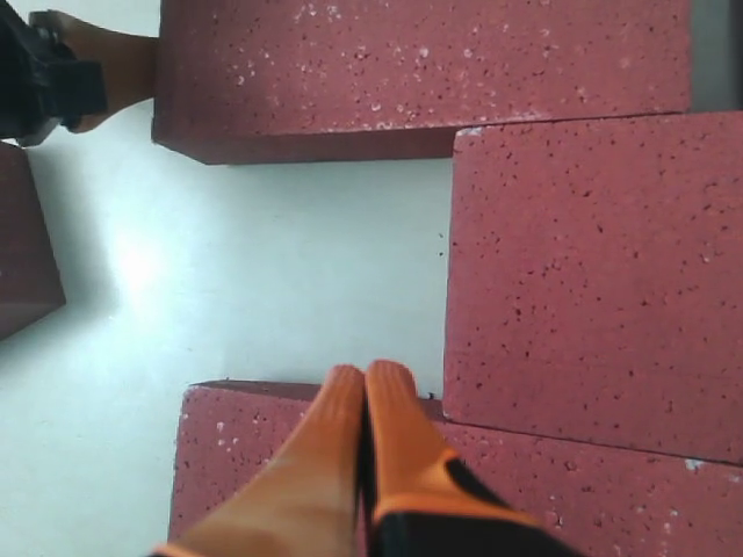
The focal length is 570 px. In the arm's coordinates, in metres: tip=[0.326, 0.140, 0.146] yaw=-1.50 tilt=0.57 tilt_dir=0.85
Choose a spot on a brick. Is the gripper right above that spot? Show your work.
Brick: pixel (295, 80)
Going straight down, the gripper lands at: (481, 348)
Offset right in the picture ≈ -0.094 m
Offset up in the picture ≈ 0.121 m
Picture right, in the arm's axes = (cos(yaw), sin(yaw)) = (cos(-1.50), sin(-1.50)) = (0.071, -0.997)
Picture up, in the arm's axes = (-sin(yaw), cos(yaw)) = (0.997, 0.071)
Move = offset right · picture right + offset up · picture up = -0.094 · (0.071, -0.997) + 0.121 · (0.997, 0.071) = (0.114, 0.102) m
Goal = tip + move = (0.326, 0.140) + (0.114, 0.102) = (0.440, 0.242) m
Distance to move = √(0.114² + 0.102²) = 0.153 m
Lined up (within 0.02 m)? 0.153 ≥ 0.02, so no
